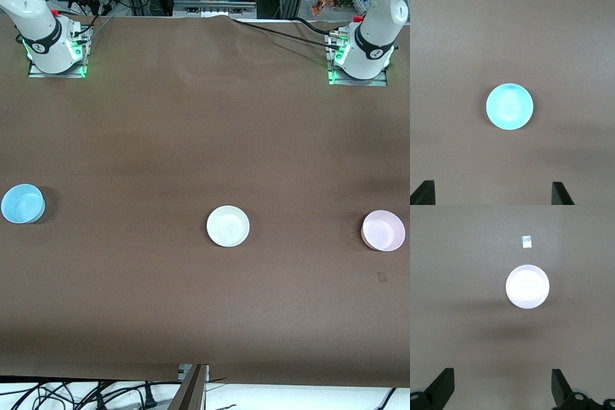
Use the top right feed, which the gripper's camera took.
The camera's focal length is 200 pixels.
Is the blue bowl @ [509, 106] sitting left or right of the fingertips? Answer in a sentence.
Relative to my fingers, the blue bowl @ [509, 106] is on my right.
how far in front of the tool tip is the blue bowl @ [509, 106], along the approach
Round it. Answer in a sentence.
Looking down the gripper's axis, the fingertips are behind the blue bowl @ [509, 106] by 39 centimetres.
